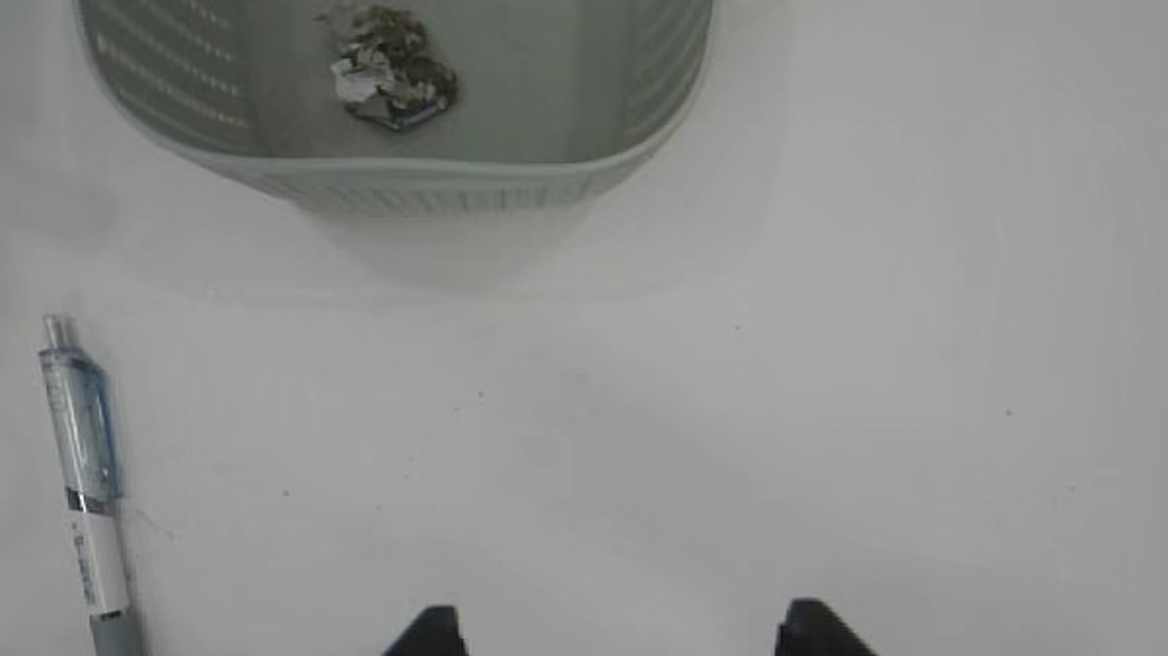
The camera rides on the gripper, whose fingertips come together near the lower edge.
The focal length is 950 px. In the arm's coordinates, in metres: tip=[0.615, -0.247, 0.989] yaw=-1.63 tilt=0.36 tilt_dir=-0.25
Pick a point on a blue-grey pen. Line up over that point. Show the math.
Blue-grey pen: pixel (94, 546)
Going straight down, the gripper lands at: (563, 462)
Offset right in the picture ≈ -0.145 m
Offset up in the picture ≈ -0.022 m
Picture right, in the arm's axes = (cos(yaw), sin(yaw)) = (cos(-1.63), sin(-1.63)) = (-0.059, -0.998)
Picture up, in the arm's axes = (-sin(yaw), cos(yaw)) = (0.998, -0.059)
Move = offset right × picture right + offset up × picture up = -0.145 × (-0.059, -0.998) + (-0.022) × (0.998, -0.059) = (-0.013, 0.146) m
New position = tip + move = (0.615, -0.247) + (-0.013, 0.146) = (0.602, -0.101) m
Length of the move = √((-0.013)² + 0.146²) = 0.147 m
Lined up already (within 0.02 m)? 0.147 ≥ 0.02, so no
